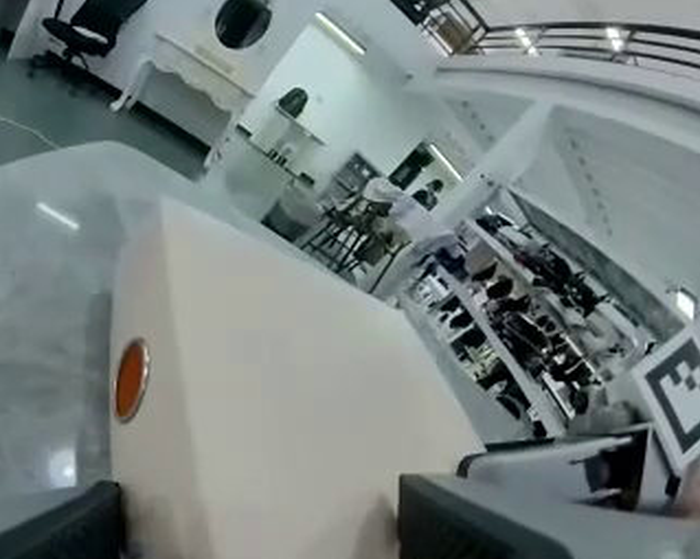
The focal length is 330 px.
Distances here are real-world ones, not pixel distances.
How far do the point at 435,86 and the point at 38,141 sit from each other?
4500mm

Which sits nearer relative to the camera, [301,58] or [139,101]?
[139,101]

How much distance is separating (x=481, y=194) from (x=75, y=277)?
2.92 m

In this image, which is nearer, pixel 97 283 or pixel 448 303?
pixel 97 283

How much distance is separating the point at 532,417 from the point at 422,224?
1.30 metres

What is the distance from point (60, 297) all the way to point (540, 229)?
10.257 feet

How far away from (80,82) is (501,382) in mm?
4141

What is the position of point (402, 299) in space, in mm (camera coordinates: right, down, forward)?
(442, 161, 2836)

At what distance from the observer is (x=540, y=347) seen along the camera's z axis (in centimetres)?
203.8

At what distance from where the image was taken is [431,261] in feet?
9.05

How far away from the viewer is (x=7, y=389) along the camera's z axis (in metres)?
0.08

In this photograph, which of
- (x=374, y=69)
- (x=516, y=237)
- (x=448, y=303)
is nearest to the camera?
(x=516, y=237)

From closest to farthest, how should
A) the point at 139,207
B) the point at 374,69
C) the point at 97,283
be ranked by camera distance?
the point at 97,283 → the point at 139,207 → the point at 374,69

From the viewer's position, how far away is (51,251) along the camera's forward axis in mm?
137

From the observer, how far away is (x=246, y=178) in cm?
324.3

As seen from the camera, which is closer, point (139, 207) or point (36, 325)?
point (36, 325)

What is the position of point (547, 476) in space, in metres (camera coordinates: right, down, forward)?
(0.104, 0.093, 0.145)

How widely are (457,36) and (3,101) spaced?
525.7 cm

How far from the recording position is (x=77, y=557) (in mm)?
50

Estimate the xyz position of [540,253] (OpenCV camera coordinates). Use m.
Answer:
(1.248, -0.186, 2.145)

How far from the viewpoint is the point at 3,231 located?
4.61 inches

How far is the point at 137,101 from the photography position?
2449 mm

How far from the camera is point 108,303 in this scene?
0.485 ft
